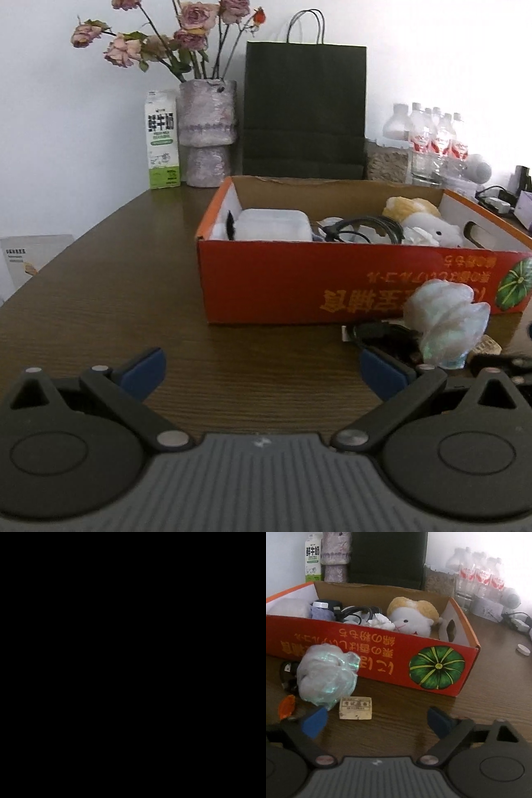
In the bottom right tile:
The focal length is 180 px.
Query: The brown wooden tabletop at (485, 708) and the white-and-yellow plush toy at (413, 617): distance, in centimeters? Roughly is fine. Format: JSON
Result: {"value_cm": 17}
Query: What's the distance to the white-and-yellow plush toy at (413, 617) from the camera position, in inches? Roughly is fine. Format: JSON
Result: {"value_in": 11}
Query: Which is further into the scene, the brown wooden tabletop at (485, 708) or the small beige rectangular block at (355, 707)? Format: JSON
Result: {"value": "brown wooden tabletop"}
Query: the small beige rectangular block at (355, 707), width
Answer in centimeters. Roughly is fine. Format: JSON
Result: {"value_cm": 3}
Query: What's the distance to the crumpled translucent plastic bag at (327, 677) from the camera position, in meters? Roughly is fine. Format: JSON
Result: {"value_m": 0.15}
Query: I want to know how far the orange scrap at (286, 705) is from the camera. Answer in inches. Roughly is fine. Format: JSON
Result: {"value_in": 6}
